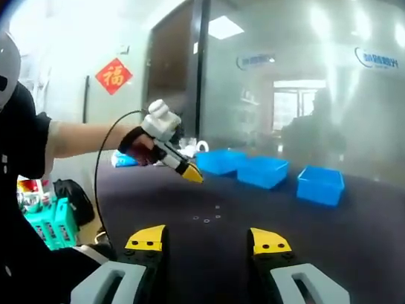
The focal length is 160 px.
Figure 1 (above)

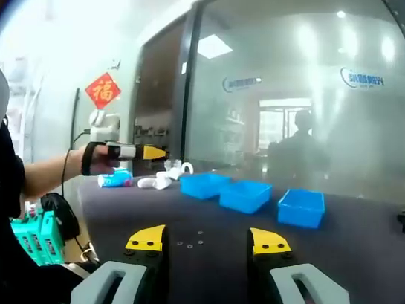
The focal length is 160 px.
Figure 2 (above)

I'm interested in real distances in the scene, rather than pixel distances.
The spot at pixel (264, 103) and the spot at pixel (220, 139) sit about 31.8 cm from each other.
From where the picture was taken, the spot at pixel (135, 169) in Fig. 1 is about 54.0 cm away.
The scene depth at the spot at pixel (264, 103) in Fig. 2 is 69.9 cm.
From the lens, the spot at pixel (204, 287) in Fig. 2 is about 14.7 cm away.
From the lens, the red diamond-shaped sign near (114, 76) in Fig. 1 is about 141.1 cm away.
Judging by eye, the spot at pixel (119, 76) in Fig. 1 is 144.9 cm from the camera.
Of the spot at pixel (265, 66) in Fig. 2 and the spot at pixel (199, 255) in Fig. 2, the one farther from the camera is the spot at pixel (265, 66) in Fig. 2.
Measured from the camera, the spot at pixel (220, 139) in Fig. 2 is 87.8 cm away.
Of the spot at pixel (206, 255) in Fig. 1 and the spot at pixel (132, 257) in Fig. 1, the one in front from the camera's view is the spot at pixel (132, 257) in Fig. 1.
